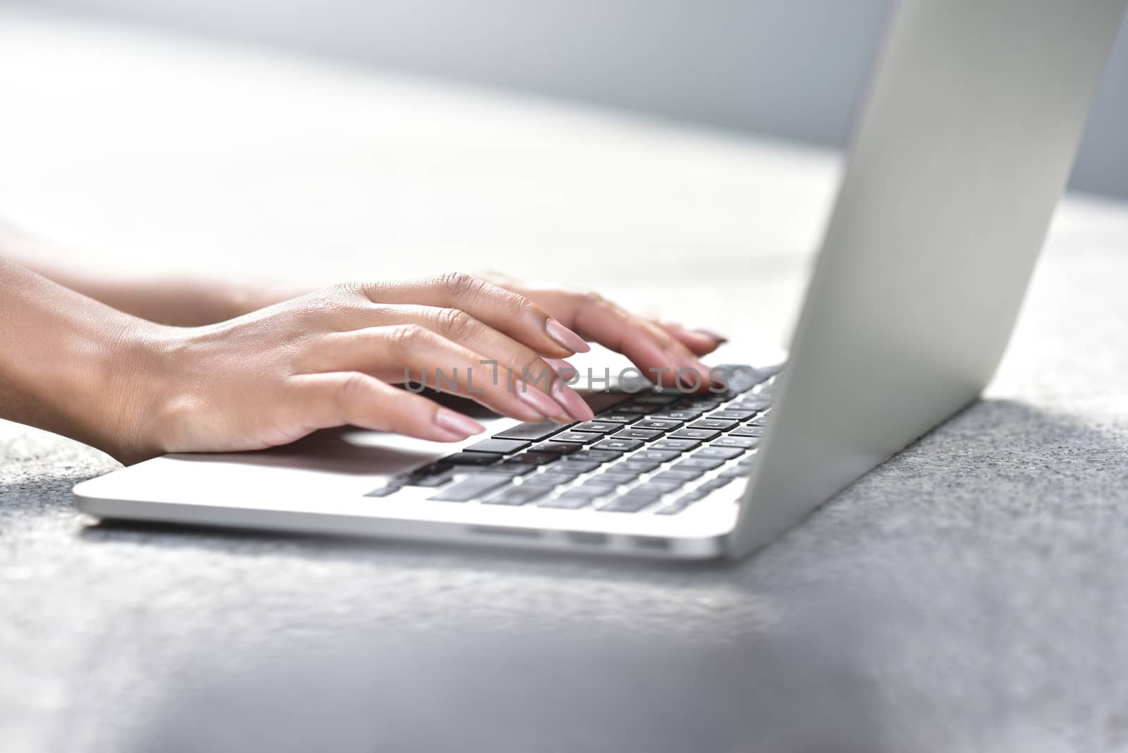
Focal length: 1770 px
Operator: Calculate the distance from the black keyboard key at x=473, y=487 to the laptop keyboard at x=614, y=453.
Options: 0.244 m | 0.071 m | 0.454 m | 0.131 m
Robot: 0.071 m
Operator: Tell me how far into the scene the black keyboard key at x=473, y=487 sits, measured from the camera.
Options: 0.294 m | 1.109 m | 0.571 m | 2.153 m
Robot: 0.571 m
Operator: How long would a straight line from point x=190, y=641 to point x=223, y=572 be?
Options: 0.023 m | 0.035 m
Robot: 0.035 m
Operator: what depth is point x=223, y=572 at
Options: 0.151 m | 0.550 m | 0.079 m | 0.288 m
Robot: 0.550 m
Operator: camera to the laptop keyboard at x=614, y=453 distance pls
Options: 0.991 m | 0.392 m | 0.623 m
Robot: 0.623 m
Operator: What's the distance from my viewpoint to point x=190, y=641?
Options: 0.519 m | 0.244 m
Robot: 0.519 m
Operator: How far does the camera sit from point x=1121, y=584?
Options: 0.213 m | 0.535 m | 0.338 m
Robot: 0.535 m
